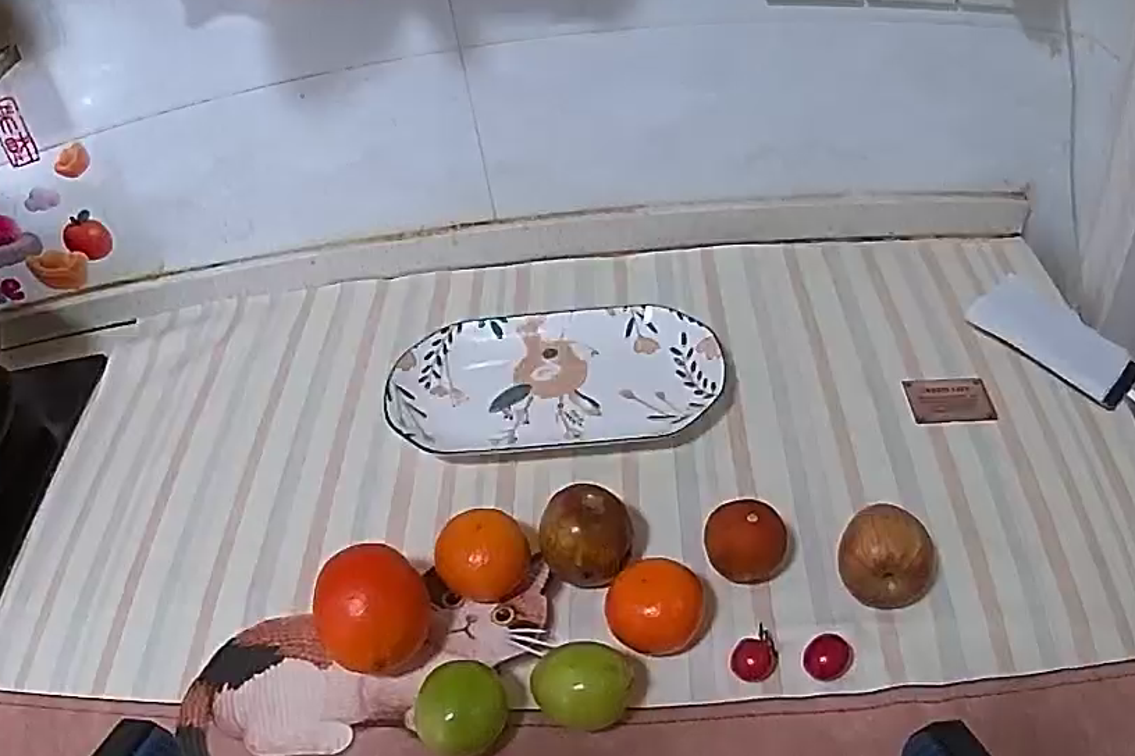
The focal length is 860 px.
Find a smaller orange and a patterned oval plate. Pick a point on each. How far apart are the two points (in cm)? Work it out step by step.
Smaller orange: pixel (480, 556), depth ≈ 56.9 cm
Patterned oval plate: pixel (573, 374), depth ≈ 72.1 cm
Offset across the image ≈ 15.5 cm
Depth offset = 72.1 − 56.9 = 15.2 cm
Distance = √(offset across the image² + depth offset²) = √(15.5² + 15.2²) = 21.7 cm
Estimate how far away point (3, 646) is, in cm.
62.5
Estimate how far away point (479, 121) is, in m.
0.74
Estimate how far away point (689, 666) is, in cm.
54.1
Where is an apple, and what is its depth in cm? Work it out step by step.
Pixel: (582, 681)
Edge pixels: (530, 685), (632, 685)
Apparent span = 632 − 530 = 102 px
Actual span ≈ 6.1 cm
Depth = focal length × actual span / apparent span = 860 × 6.1 / 102 = 51.4 cm
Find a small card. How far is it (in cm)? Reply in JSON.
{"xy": [936, 399], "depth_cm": 65.7}
